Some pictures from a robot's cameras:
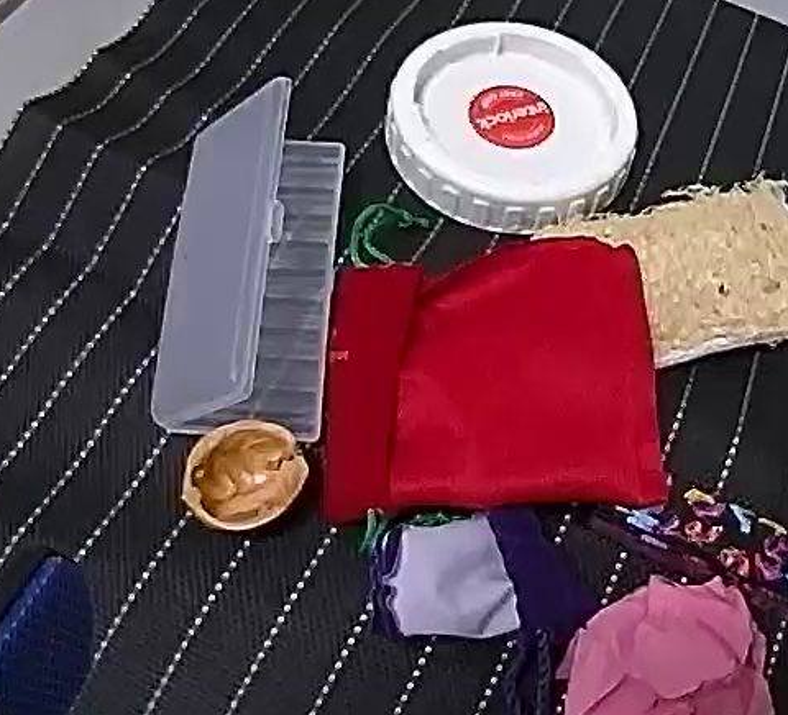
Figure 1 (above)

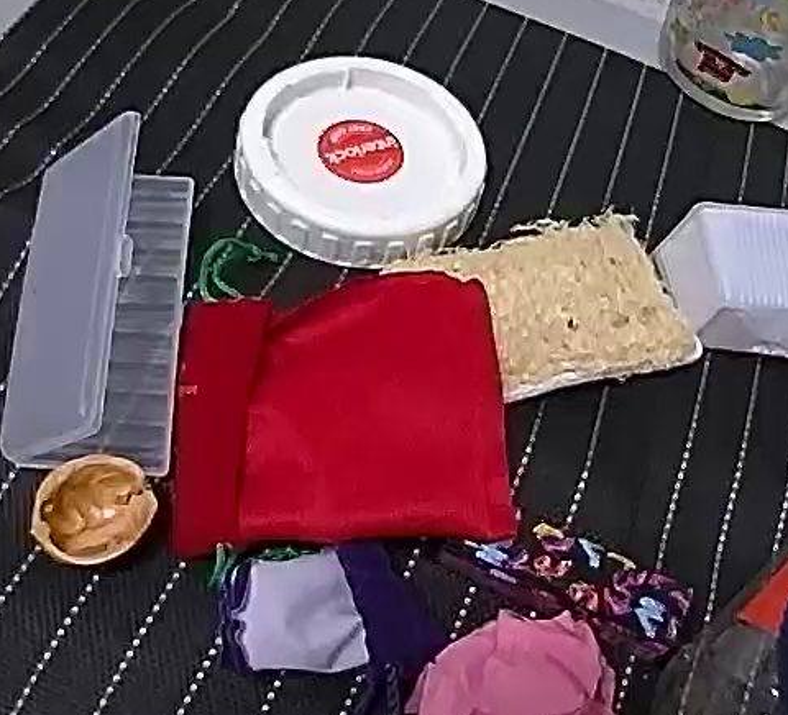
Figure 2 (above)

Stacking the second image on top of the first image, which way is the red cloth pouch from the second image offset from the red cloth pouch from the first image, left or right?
Left
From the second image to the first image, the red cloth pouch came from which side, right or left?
Left
